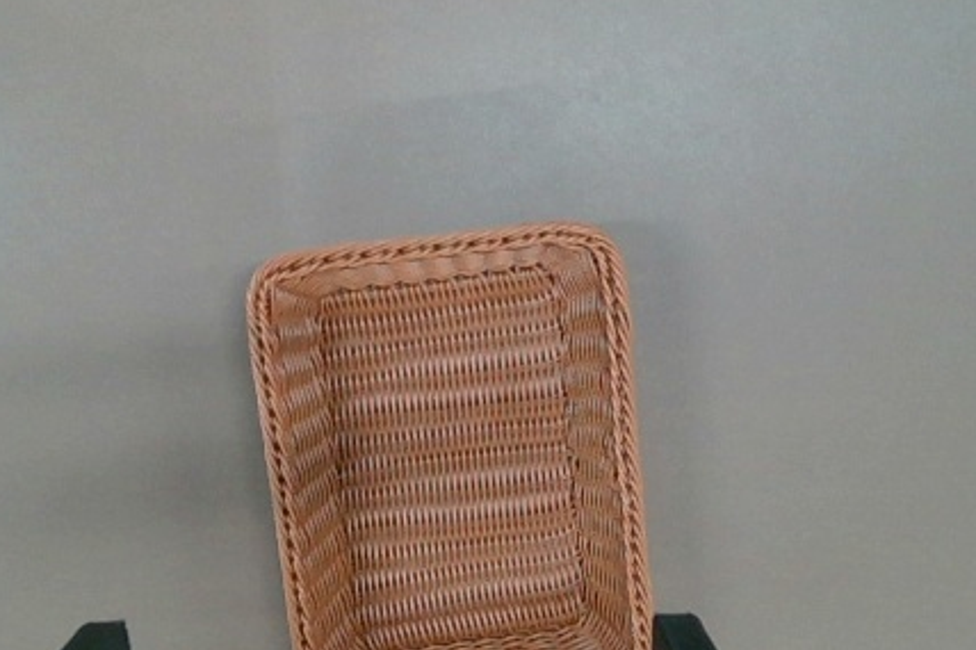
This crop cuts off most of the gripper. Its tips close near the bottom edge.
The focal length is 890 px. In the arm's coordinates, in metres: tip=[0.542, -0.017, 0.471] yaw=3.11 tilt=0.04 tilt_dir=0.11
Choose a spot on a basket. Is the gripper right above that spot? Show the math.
Basket: at (297, 491)
Spot straight below the gripper: (454, 316)
Error right in the image ≈ -0.107 m
Error up in the image ≈ -0.112 m
Image right, in the arm's axes = (cos(yaw), sin(yaw)) = (cos(3.11), sin(3.11)) = (-1.000, 0.032)
Image up, in the arm's axes = (-sin(yaw), cos(yaw)) = (-0.032, -1.000)
Move = error right · image right + error up · image up = -0.107 · (-1.000, 0.032) + (-0.112) · (-0.032, -1.000) = (0.111, 0.109) m
Goal = tip + move = (0.542, -0.017) + (0.111, 0.109) = (0.653, 0.092) m
Distance to move = √(0.111² + 0.109²) = 0.156 m
Lined up (within 0.02 m)? 0.156 ≥ 0.02, so no
